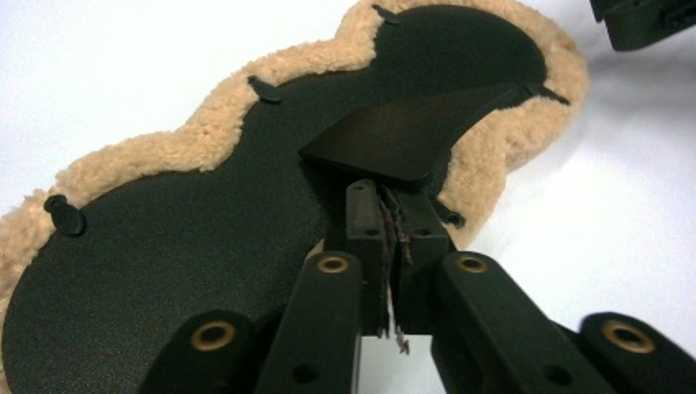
Give the depth of the surface at <123, 127> relative to the camera. Answer in cm. approximately 18.8 cm
Depth of the surface at <355, 266> from the viewer, in cm? approximately 6.9 cm
Is distance camera to the surface at <194, 25> smaller than 10 cm? nope
Please estimate how far the surface at <194, 25> lies from the surface at <590, 59>. Answer in cm. approximately 26.1 cm
how far away is the surface at <590, 59> from the camera in this shot
Answer in cm. approximately 22.7 cm
At what distance from the camera does the surface at <12, 250> appear, in cm? approximately 11.7 cm
Could you estimate how far the surface at <476, 270> is from the camera, in cm? approximately 6.9 cm
